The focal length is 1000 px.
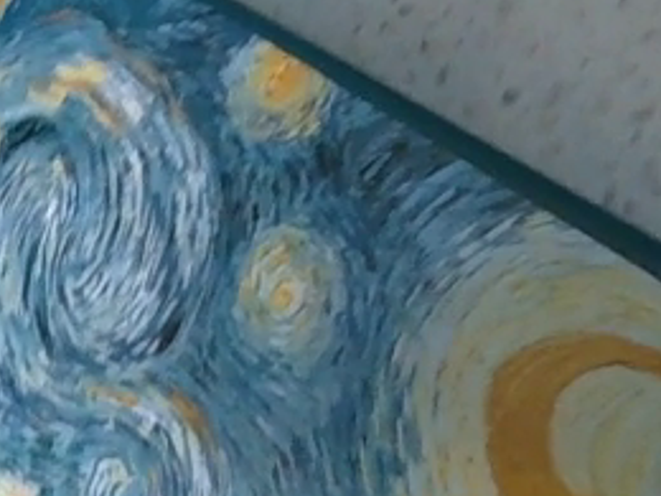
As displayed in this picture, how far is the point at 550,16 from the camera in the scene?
0.620ft

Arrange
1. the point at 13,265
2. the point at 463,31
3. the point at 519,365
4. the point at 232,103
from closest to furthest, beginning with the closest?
the point at 519,365, the point at 232,103, the point at 13,265, the point at 463,31

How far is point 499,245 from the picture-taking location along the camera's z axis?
0.102 meters

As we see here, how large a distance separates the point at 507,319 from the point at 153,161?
5.6cm

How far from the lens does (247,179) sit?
12.3 centimetres

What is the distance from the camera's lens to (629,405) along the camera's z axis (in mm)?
92

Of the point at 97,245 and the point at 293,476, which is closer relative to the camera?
the point at 293,476

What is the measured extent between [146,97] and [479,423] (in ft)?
0.216

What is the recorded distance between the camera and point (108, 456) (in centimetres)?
12.9

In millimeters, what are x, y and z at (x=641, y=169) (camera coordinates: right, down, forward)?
(51, -13, 175)

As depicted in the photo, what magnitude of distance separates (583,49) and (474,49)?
2.1 cm

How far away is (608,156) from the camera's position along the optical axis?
178 millimetres

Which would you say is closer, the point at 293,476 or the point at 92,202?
the point at 293,476

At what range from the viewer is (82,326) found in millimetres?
136

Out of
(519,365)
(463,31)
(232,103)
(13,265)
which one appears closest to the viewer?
(519,365)

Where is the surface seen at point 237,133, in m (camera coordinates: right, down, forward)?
(-0.012, -0.014, 0.125)

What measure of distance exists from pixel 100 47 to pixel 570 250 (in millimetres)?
79

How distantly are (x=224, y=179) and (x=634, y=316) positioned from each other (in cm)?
5.3

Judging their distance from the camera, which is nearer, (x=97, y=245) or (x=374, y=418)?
(x=374, y=418)

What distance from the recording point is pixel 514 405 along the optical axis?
0.098 metres

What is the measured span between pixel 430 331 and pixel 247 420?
0.026m

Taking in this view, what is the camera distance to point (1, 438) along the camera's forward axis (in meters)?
0.142

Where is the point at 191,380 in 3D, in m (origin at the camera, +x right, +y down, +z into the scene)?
(-0.017, 0.017, 0.123)
